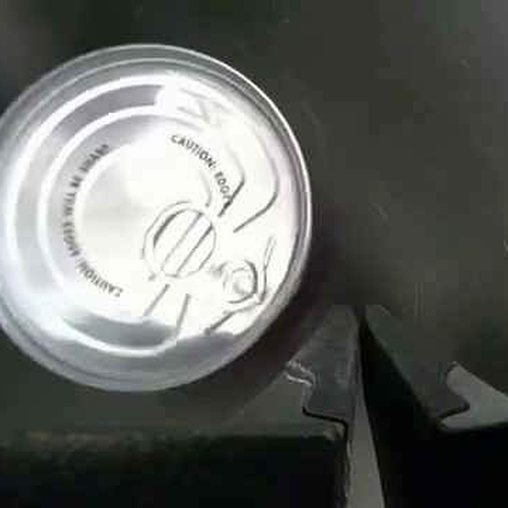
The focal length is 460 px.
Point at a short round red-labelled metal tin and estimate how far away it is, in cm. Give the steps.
Pixel: (140, 205)
Edges: (138, 45), (138, 390)
Span in pixels = 390 − 45 = 345 px
Actual span ≈ 10.0 cm
Depth = focal length × actual span ÷ span in pixels = 460 × 10.0 ÷ 345 = 13.3 cm
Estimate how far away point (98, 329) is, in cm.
13.3
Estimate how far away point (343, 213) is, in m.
0.144
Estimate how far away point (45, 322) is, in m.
0.129
